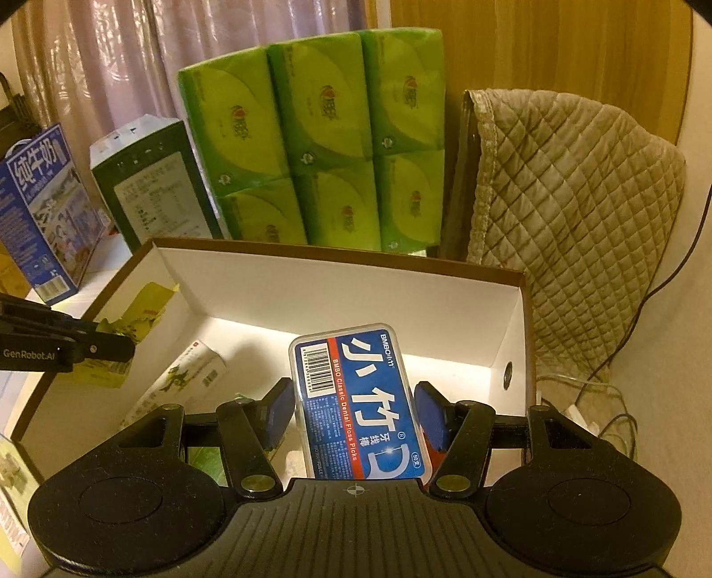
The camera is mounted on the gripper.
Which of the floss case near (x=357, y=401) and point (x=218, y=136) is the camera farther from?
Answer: point (x=218, y=136)
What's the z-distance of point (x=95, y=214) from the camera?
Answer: 53.9 cm
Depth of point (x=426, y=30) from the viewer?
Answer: 22.5 cm
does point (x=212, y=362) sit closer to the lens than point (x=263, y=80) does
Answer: no
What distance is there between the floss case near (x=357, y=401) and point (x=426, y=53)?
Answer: 30.4 cm
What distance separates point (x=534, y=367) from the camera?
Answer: 16.3 cm
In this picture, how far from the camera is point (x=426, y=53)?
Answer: 24.0 cm
